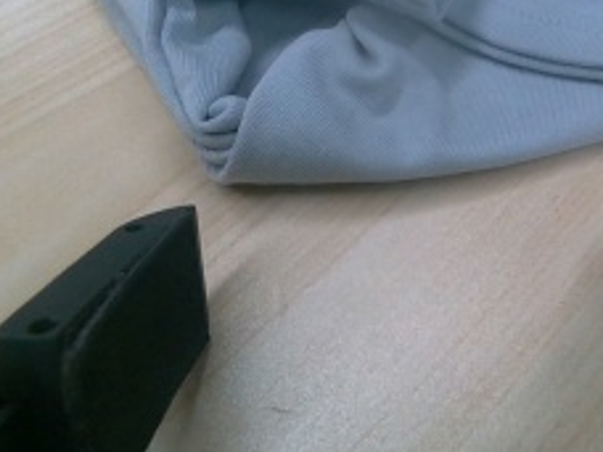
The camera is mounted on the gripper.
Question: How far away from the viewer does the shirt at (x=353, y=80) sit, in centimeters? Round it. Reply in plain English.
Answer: The shirt at (x=353, y=80) appears at a camera distance of 11 cm.

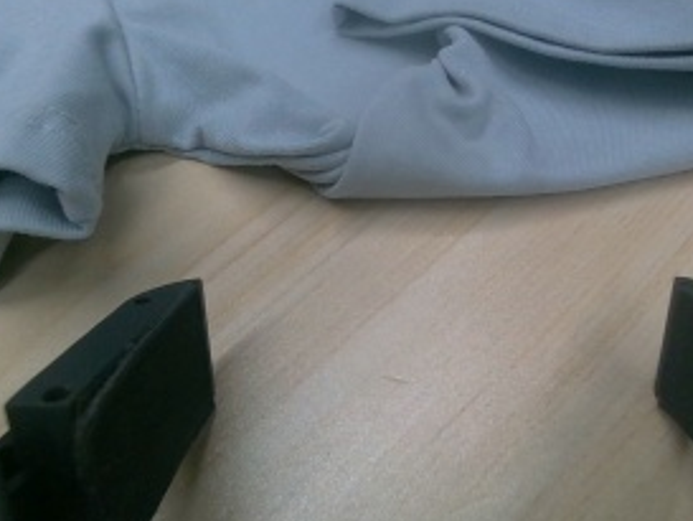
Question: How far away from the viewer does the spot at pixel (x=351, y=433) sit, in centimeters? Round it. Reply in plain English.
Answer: The spot at pixel (x=351, y=433) appears at a camera distance of 10 cm.

